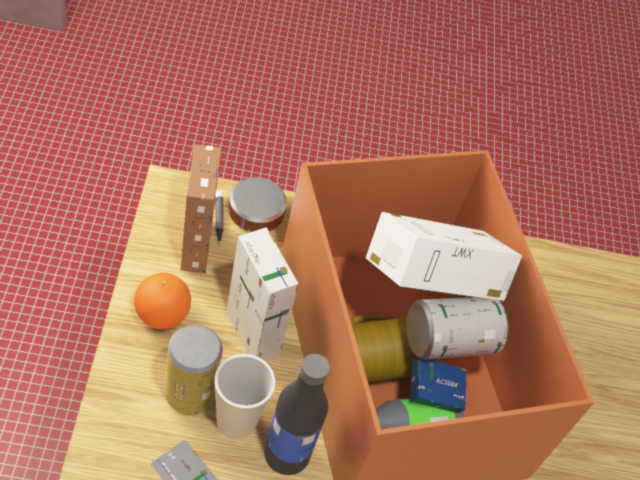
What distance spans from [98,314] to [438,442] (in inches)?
51.93

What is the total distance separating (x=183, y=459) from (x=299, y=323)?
245 mm

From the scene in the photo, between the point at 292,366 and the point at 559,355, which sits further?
the point at 292,366

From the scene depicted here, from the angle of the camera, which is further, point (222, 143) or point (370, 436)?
point (222, 143)

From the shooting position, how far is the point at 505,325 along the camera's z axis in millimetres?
1193

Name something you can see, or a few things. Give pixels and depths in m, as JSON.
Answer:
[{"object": "cup", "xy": [243, 389], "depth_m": 1.228}]

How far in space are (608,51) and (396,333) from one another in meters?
2.144

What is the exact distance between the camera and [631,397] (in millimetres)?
1363

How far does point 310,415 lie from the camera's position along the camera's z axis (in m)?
1.091

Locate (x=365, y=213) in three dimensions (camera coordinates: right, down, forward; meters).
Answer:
(0.064, -0.037, 1.345)

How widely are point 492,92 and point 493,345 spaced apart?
1.820 metres

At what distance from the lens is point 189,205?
124.6cm

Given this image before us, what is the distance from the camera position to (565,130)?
284.8cm

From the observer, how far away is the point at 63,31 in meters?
2.753

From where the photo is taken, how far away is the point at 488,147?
2.754 m

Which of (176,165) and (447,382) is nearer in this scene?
(447,382)

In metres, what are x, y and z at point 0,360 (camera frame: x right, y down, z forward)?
(-0.706, 0.266, 2.119)

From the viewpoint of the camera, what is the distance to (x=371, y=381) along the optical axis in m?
1.272
